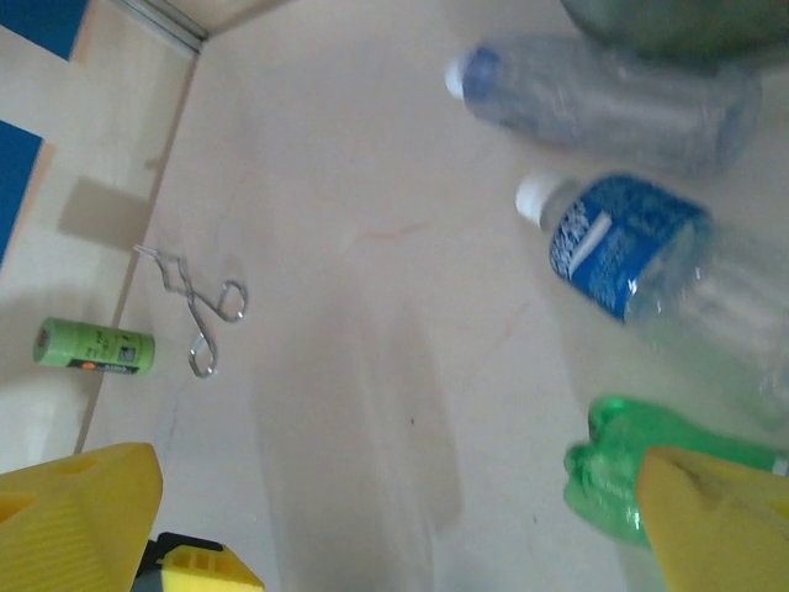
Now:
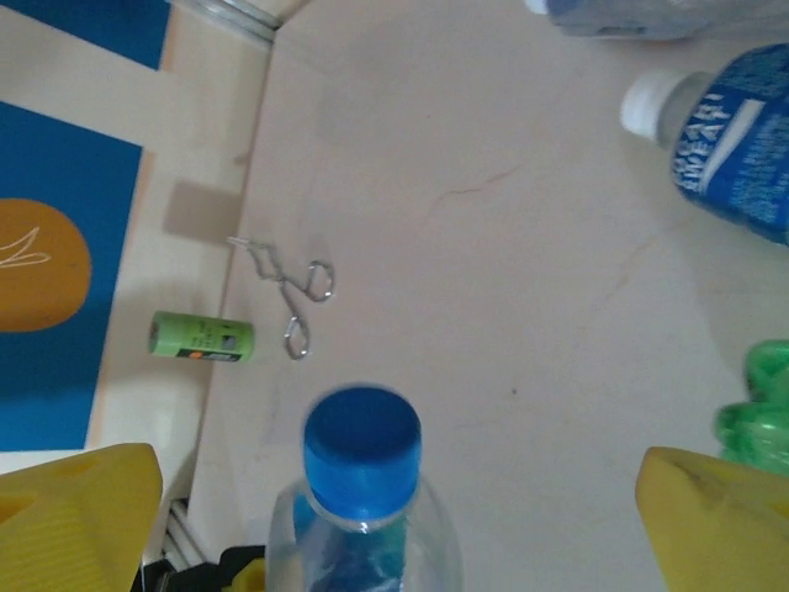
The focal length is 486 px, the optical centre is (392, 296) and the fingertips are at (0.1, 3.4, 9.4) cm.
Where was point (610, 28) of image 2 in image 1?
[511, 123]
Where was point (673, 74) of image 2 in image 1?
[556, 176]
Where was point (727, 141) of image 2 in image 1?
[587, 242]
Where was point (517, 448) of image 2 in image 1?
[411, 471]
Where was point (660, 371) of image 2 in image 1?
[530, 411]
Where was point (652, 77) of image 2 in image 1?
[540, 176]
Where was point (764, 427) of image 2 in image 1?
[599, 463]
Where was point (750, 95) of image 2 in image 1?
[604, 211]
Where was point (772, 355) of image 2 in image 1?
[608, 406]
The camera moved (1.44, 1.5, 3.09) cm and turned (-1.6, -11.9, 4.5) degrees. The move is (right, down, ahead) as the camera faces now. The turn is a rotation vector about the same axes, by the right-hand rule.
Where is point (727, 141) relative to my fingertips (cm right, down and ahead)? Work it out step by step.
Match in image 1: (587, 242)
Lens distortion: small
With the camera's turn undone = (587, 242) rotated by (1.6, 11.9, -4.5) degrees = (712, 200)
Parallax in y = 200 - 141 = 59 px
Pixels from centre = 200 - 296 = -96 px
Depth = (focal length * move down - pixels from centre * move ahead) / parallax = (486 * 1.5 - (-96) * 3.09) / 59 = (729 - (-296.64)) / 59 = 1025.64 / 59 = 17.4 cm
Right of the camera ~ 12.2 cm
Down from the camera ~ -5.7 cm
Offset = (right, down, depth) - fingertips = (12.2, -5.7, 17.4) - (0.1, 3.4, 9.4) = (12.1, -9.1, 8.0) cm
Would the fingertips close on that exact spot? no
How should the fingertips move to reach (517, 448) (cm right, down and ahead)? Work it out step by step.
Match in image 1: (411, 471)
Lens distortion: small
With the camera's turn undone = (411, 471) rotated by (1.6, 11.9, -4.5) degrees = (527, 455)
Parallax in x = 527 - 517 = 10 px
Pixels from centre = 527 - 392 = 135 px
Depth = (focal length * move right - pixels from centre * move ahead) / parallax = (486 * 1.44 - 135 * 3.09) / 10 = (699.84 - 417.15) / 10 = 282.69 / 10 = 28.3 cm
Right of the camera = (x - centre x) * depth / focal length = (517 - 392) * 28.3 / 486 = 7.3 cm
Down from the camera = (y - centre y) * depth / focal length = (448 - 296) * 28.3 / 486 = 8.9 cm
Offset = (right, down, depth) - fingertips = (7.3, 8.9, 28.3) - (0.1, 3.4, 9.4) = (7.2, 5.5, 18.9) cm
Would the fingertips close on that exact spot? no
